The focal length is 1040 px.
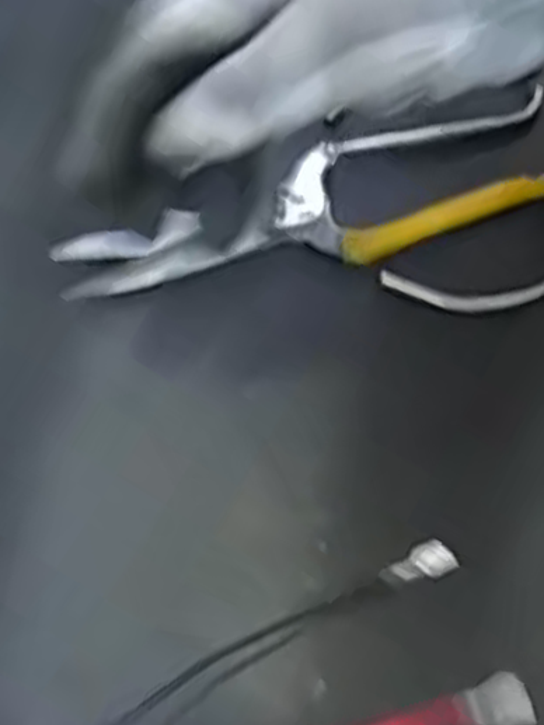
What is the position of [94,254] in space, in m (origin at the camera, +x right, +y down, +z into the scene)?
(-0.066, -0.040, 0.405)

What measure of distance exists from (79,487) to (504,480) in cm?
15.8

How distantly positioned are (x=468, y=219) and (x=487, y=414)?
7.9 cm

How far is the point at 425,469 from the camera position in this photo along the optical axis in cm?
38.7

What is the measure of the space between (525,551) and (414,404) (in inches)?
2.73

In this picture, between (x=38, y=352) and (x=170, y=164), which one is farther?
(x=38, y=352)

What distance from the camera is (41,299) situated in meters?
0.407

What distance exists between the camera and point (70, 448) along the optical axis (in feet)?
1.290

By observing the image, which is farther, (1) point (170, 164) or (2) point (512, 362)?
(2) point (512, 362)

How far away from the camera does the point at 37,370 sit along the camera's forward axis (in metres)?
0.401

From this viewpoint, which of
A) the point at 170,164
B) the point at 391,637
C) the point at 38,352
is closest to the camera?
the point at 170,164

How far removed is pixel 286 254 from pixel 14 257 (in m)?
0.103

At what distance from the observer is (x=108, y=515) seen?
15.21 inches

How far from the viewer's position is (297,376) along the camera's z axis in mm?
398

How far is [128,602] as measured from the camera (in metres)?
0.374

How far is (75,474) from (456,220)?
17.7 centimetres

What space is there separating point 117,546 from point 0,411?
6.7cm

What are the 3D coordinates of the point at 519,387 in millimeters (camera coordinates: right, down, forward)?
(95, 10, 394)

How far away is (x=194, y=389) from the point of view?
39.7cm

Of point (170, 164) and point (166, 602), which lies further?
point (166, 602)

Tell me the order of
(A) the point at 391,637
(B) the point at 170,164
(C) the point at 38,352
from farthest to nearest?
(C) the point at 38,352, (A) the point at 391,637, (B) the point at 170,164

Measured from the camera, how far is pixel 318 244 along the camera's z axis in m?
0.411

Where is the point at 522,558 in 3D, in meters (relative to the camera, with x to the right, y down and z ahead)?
(0.092, 0.073, 0.373)
